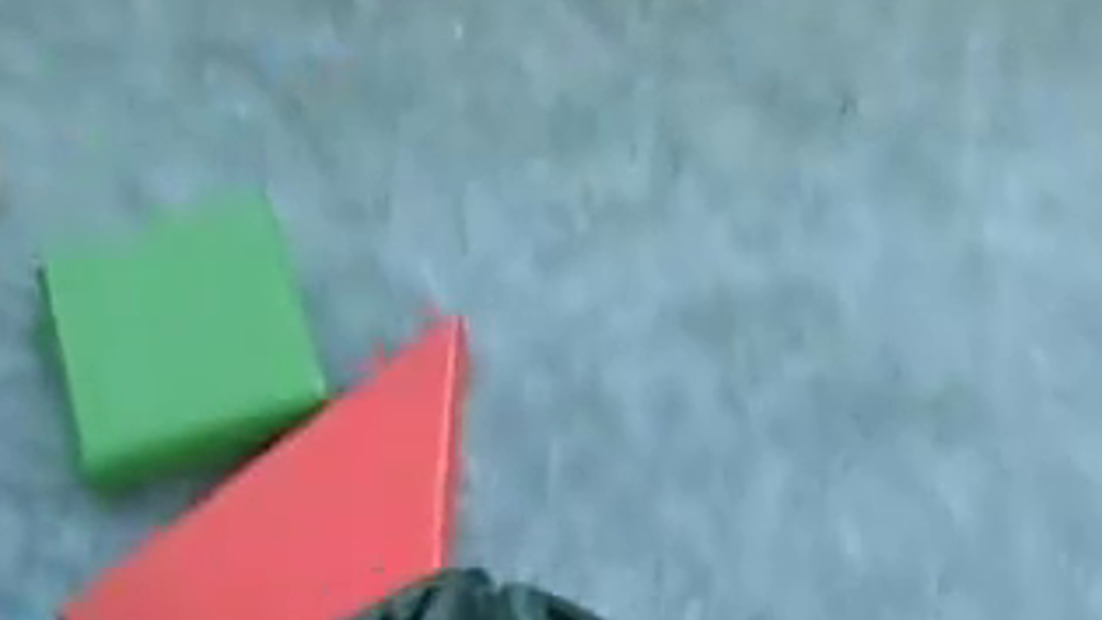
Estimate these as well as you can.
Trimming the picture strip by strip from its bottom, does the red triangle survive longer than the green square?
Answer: no
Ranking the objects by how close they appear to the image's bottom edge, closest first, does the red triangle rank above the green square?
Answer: yes
